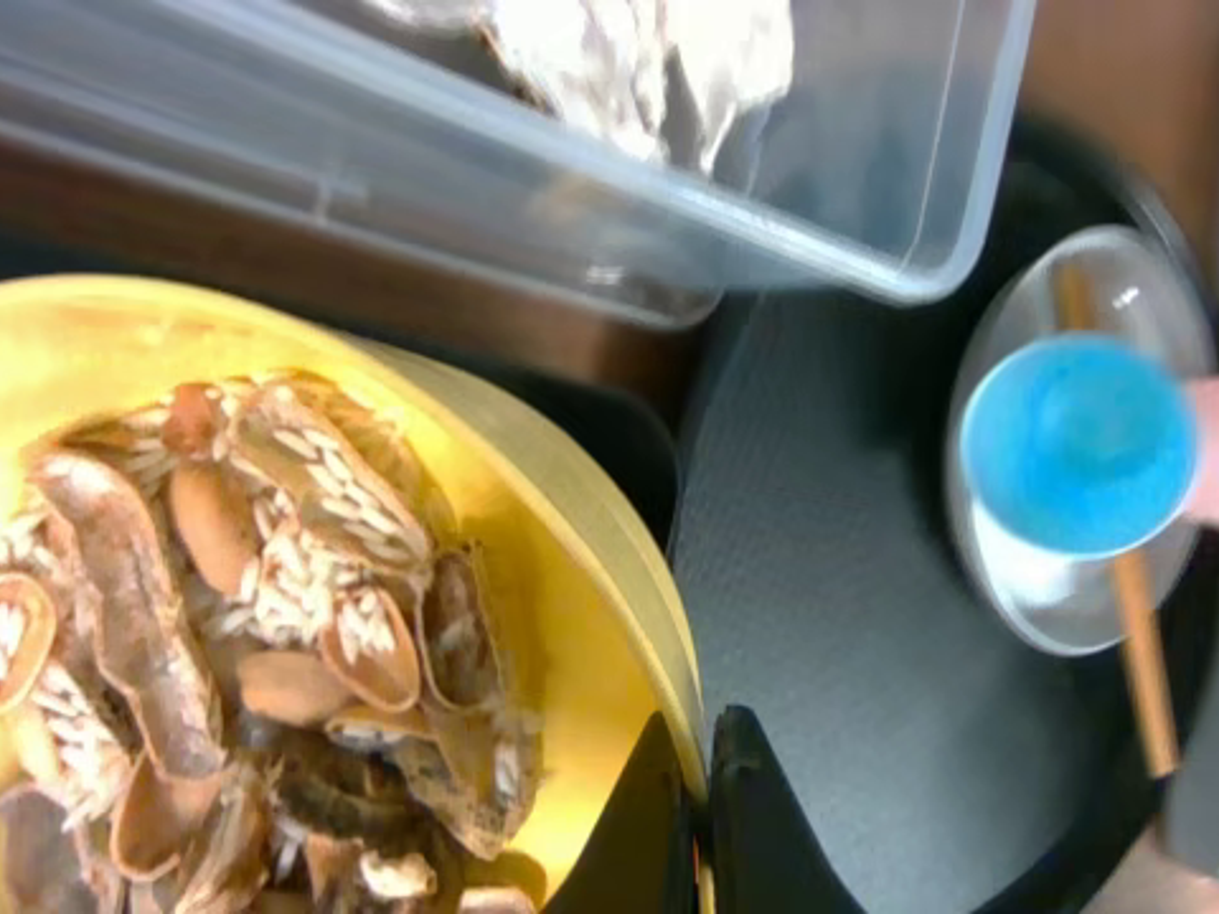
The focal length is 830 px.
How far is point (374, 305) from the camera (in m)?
0.211
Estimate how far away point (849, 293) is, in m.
0.303
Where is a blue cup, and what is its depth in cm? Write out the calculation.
Position in the image: (1078, 420)
Endpoints: (976, 394), (1185, 498)
Span in the image = sqrt((1185 - 976)^2 + (498 - 394)^2) = 233 px
Physical span: about 7.4 cm
Distance = focal length * physical span / span in the image = 830 * 7.4 / 233 = 26.4 cm
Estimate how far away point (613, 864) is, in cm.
6.1
